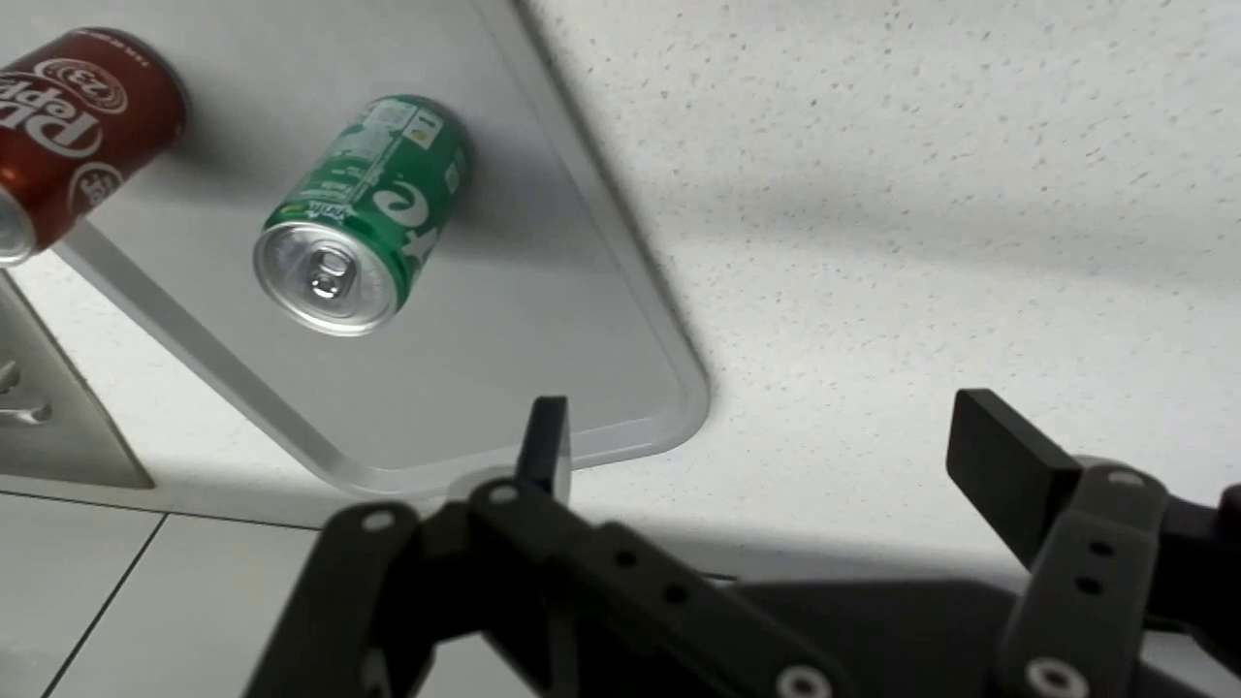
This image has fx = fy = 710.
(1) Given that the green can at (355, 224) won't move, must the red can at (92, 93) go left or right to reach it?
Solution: right
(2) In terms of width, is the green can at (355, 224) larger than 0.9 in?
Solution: yes
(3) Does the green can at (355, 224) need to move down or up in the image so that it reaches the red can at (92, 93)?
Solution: up
